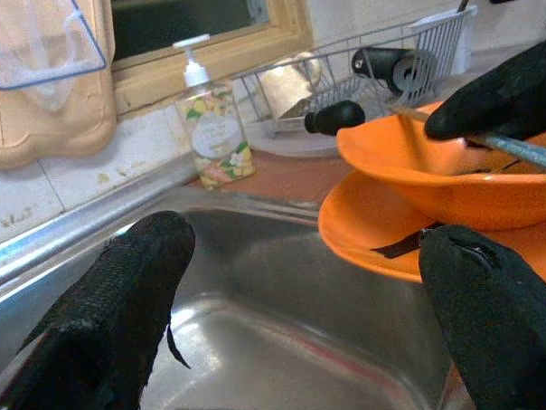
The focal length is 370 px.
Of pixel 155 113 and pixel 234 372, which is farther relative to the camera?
pixel 155 113

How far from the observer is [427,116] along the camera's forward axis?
0.974 ft

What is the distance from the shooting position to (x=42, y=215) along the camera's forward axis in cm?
44.4

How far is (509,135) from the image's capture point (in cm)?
20.1

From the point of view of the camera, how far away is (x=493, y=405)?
6.7cm

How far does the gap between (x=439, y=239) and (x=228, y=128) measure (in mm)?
397

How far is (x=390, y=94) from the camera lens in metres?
0.55

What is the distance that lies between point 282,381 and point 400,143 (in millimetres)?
263

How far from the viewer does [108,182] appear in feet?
1.62

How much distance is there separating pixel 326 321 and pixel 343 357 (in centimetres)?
3.6

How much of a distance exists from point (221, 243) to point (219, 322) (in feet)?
0.36

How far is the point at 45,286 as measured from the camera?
370 mm

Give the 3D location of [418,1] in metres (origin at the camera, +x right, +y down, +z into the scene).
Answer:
(0.299, -0.417, 0.740)

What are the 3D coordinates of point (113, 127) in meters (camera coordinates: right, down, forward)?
(-0.211, -0.103, 0.480)

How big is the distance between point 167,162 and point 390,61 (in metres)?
0.40

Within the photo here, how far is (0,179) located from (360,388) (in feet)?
1.46

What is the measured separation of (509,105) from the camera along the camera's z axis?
19.0cm

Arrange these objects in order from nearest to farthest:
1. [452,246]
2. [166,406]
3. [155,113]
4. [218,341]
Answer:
[452,246]
[166,406]
[218,341]
[155,113]

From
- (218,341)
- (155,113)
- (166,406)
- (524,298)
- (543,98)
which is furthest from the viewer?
(155,113)

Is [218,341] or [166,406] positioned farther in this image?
[218,341]

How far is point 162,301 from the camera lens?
0.266 feet

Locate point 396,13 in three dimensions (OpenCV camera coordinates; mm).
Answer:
(266, -413, 779)

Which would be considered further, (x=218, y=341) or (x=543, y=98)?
(x=218, y=341)
